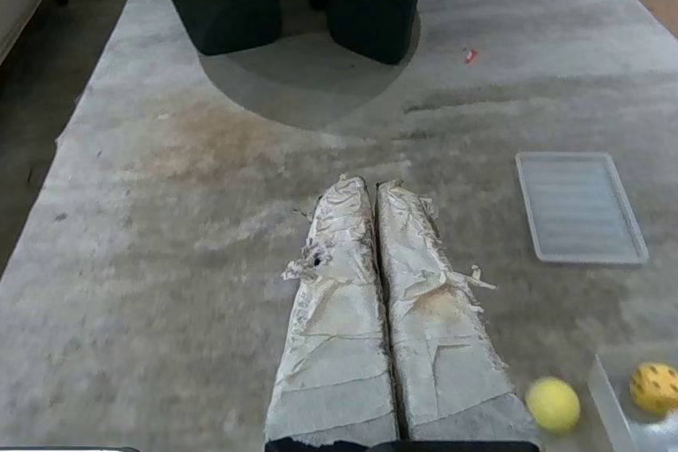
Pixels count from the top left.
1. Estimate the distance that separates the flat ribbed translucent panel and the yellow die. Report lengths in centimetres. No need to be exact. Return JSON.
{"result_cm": 37}
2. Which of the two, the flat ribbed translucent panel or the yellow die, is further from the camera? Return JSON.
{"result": "flat ribbed translucent panel"}
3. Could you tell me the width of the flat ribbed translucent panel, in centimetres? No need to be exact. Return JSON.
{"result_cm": 19}
